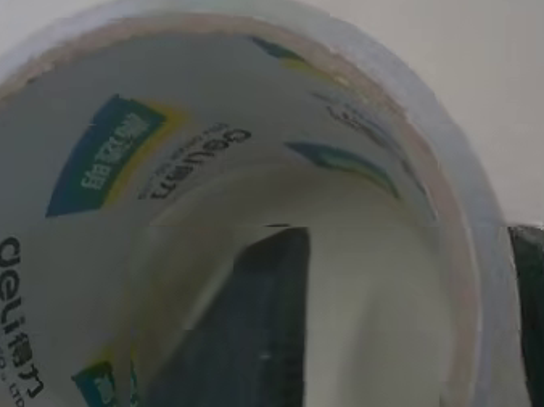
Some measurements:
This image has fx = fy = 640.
How far does the roll located at (13, 300) lie from the point of view of this shot (m)?
About 0.106 m.
So how far away from us is pixel (216, 69) in this picture (m)?
About 0.090 m.
How far is pixel (107, 369) from where the picture was taken (m)?
About 0.124 m.
Which object lies further away from the lens, pixel (502, 253) or pixel (132, 132)?
Pixel (132, 132).
